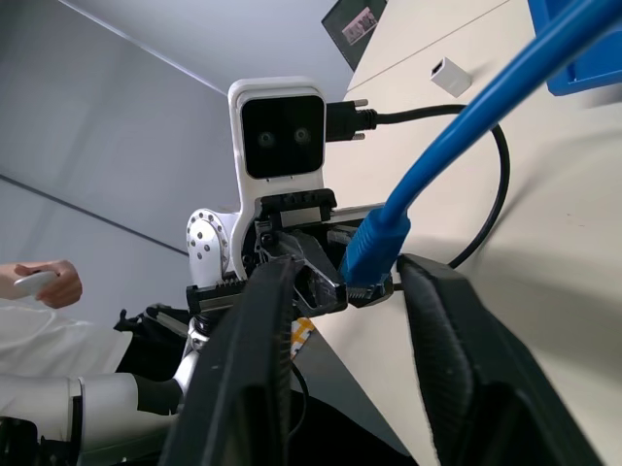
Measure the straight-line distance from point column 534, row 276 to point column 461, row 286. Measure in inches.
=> My estimate is 7.1 inches.
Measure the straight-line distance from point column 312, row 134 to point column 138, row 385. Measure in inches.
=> My estimate is 10.8 inches.
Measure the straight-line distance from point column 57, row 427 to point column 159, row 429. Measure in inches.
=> My estimate is 3.0 inches.
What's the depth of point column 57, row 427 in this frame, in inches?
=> It's 11.1 inches away.
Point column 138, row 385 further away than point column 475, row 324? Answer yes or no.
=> yes
